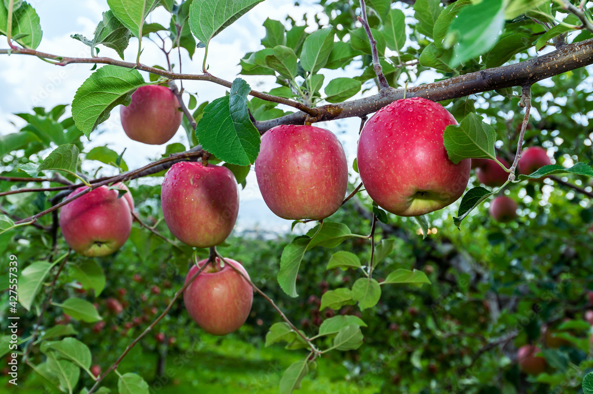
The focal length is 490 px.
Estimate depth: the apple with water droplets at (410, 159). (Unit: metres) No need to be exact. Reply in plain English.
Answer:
The distance from the camera to the apple with water droplets at (410, 159) is 0.41 m.
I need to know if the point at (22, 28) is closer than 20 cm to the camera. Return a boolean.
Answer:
false
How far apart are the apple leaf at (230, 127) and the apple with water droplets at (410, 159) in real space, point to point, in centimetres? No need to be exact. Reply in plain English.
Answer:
distance from the apple leaf at (230, 127) to the apple with water droplets at (410, 159) is roughly 15 cm
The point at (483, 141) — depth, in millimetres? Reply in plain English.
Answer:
In this image, the depth of the point at (483, 141) is roughly 385 mm.
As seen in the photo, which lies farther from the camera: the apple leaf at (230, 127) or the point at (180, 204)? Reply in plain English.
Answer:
Between the apple leaf at (230, 127) and the point at (180, 204), the one lying at greater depth is the point at (180, 204).
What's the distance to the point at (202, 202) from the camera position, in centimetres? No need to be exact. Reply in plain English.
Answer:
The estimated depth of the point at (202, 202) from the camera is 53 cm.
